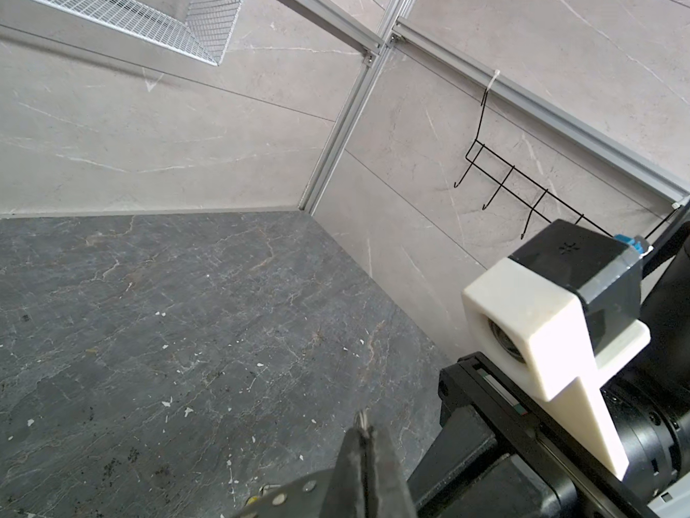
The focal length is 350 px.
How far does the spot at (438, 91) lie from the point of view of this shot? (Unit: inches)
29.4 in
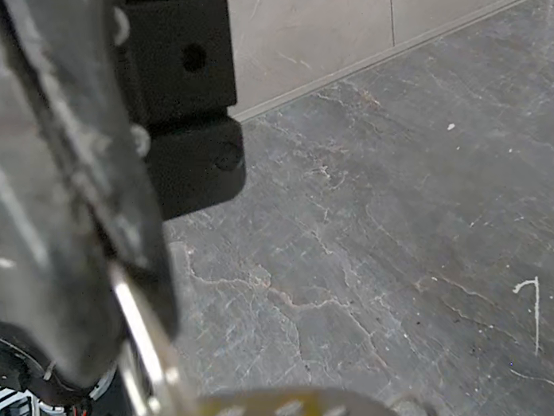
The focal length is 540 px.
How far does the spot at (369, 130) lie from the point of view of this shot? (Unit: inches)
24.1 in
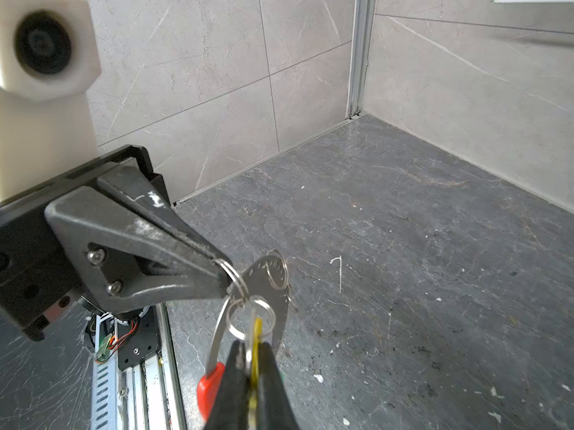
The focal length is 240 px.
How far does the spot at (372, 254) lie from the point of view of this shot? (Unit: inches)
18.5 in
